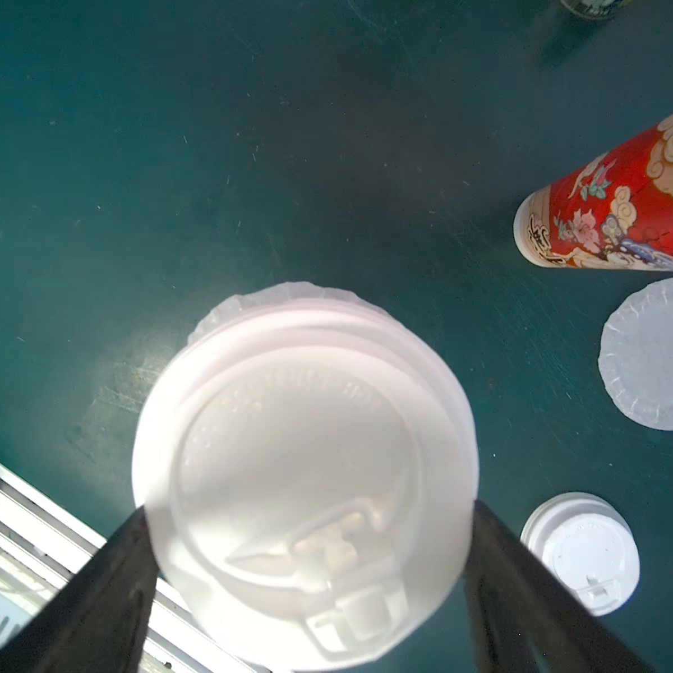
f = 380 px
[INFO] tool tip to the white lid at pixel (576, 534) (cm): 33.0
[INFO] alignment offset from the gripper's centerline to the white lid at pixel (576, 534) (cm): 22.4 to the right; 19.5 down
